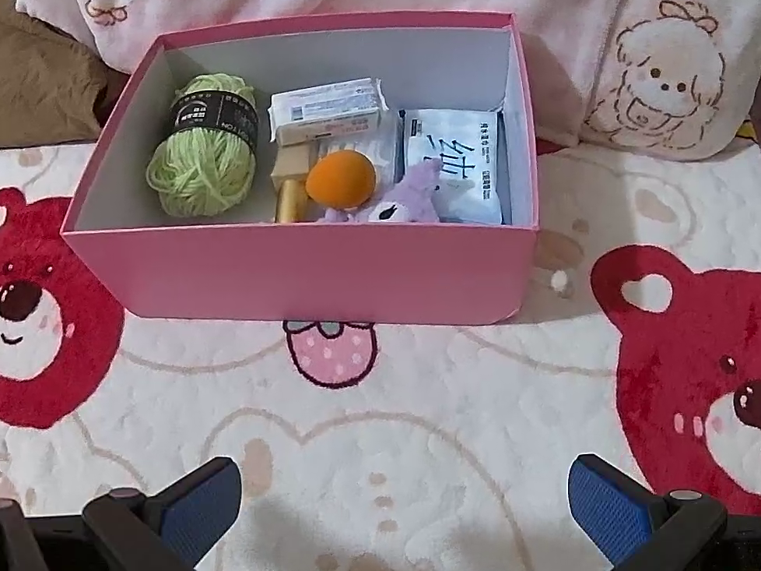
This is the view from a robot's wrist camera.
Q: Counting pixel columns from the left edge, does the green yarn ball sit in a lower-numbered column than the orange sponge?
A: Yes.
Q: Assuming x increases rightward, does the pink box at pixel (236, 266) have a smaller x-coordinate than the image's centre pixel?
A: Yes.
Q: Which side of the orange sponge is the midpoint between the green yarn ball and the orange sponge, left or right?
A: Left.
